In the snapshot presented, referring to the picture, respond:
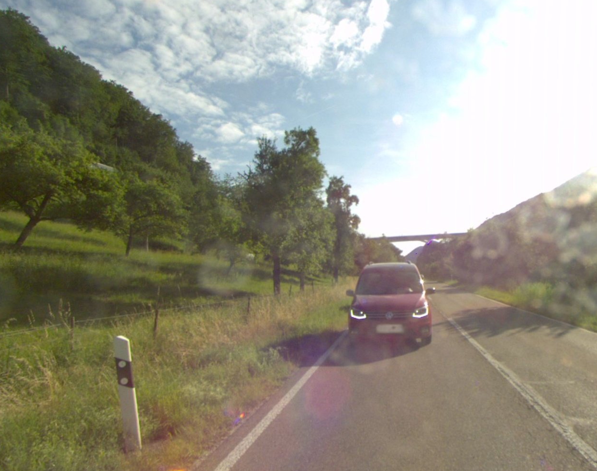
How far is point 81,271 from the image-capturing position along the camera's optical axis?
20179mm

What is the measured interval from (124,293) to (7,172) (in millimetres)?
9068

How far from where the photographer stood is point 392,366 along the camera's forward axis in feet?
23.9

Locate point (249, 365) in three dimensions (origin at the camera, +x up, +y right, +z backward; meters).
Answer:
(-2.13, -0.73, -7.28)

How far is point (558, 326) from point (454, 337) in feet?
11.3

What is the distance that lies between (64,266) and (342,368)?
53.0 feet

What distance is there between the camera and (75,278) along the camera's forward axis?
1918 cm

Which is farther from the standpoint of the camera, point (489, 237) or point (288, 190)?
point (489, 237)

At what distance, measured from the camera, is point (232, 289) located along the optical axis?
24971 millimetres

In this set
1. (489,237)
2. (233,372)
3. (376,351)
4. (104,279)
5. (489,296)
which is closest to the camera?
(233,372)

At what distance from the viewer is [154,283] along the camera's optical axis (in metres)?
22.1

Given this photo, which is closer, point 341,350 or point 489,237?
point 341,350

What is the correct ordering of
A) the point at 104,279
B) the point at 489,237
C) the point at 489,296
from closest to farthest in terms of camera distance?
the point at 104,279
the point at 489,296
the point at 489,237

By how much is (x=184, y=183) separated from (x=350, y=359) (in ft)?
120

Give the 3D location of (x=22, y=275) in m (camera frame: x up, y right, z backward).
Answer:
(-1.58, -9.55, -18.09)

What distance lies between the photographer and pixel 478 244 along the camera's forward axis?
3751cm

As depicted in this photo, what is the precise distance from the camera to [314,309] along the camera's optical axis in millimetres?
17224

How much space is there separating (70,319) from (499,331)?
510 inches

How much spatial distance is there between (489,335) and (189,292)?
49.8 ft

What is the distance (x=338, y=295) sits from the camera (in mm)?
22359

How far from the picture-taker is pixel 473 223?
69144mm

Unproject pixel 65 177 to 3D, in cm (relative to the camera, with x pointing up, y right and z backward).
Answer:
(263, -1083, -2453)

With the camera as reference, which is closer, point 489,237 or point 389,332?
point 389,332
